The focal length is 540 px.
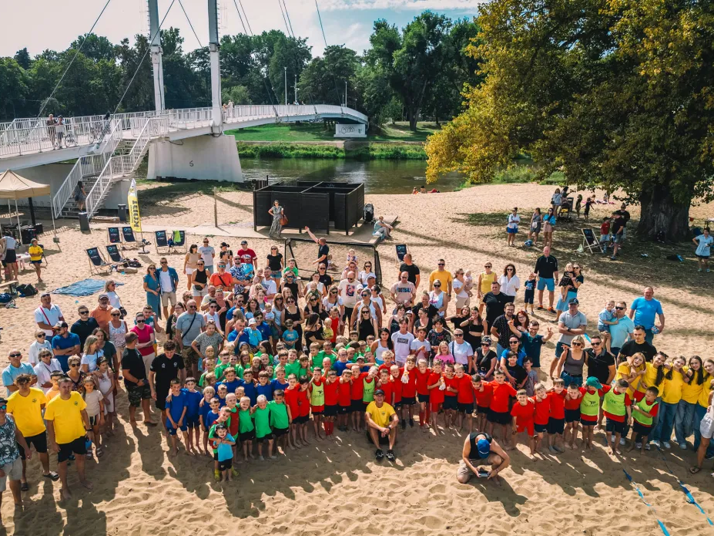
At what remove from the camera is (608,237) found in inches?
706

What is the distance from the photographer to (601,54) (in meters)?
19.7

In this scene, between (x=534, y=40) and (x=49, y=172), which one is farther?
(x=49, y=172)

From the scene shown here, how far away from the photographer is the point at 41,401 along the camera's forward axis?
663 cm

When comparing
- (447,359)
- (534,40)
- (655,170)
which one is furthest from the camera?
(534,40)

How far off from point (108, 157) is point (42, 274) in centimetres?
1334

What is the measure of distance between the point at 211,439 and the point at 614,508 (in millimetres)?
5004

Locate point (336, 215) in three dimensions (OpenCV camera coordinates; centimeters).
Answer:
(-79, -198, 2051)

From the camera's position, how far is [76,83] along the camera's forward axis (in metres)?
77.9

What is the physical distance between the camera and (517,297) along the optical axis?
46.0ft

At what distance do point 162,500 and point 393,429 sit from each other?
3111mm

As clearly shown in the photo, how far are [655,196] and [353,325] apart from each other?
585 inches

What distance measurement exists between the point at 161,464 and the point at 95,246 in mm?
13422

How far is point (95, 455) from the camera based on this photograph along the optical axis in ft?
24.3

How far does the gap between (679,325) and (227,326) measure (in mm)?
9746

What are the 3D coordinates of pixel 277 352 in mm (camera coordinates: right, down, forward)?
(-1214, 1286, 8301)

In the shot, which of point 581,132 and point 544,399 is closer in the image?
point 544,399

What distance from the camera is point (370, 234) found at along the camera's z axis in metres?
20.4

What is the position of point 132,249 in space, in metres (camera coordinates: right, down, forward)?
(-7.51, -0.62, 18.15)

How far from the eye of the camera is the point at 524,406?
7.41 meters

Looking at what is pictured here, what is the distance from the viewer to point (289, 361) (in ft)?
26.0

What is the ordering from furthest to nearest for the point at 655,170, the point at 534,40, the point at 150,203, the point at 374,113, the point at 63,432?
the point at 374,113 → the point at 150,203 → the point at 534,40 → the point at 655,170 → the point at 63,432

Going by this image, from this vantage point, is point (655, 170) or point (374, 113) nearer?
point (655, 170)
